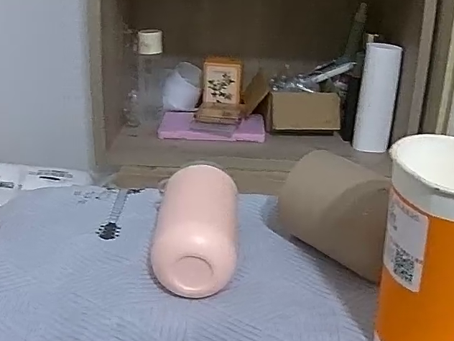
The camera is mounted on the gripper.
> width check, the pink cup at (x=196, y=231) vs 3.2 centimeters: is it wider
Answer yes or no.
Yes.
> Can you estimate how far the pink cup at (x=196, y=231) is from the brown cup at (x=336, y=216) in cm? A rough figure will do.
~11 centimeters.
